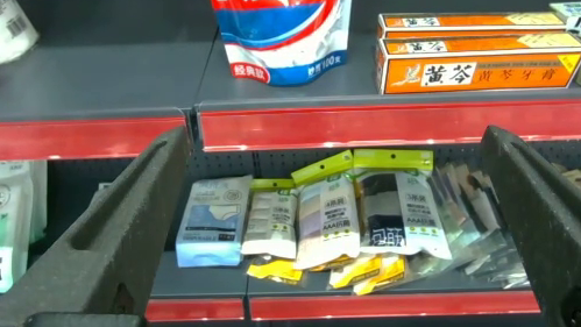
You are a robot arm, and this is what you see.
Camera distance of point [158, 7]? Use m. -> approximately 0.551 metres
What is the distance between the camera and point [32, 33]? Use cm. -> approximately 47.6 centimetres
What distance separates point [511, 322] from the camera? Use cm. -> approximately 91.3 centimetres
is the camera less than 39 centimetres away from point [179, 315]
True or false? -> false
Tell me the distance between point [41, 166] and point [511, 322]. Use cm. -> approximately 111.4 centimetres
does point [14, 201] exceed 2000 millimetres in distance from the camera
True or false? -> false
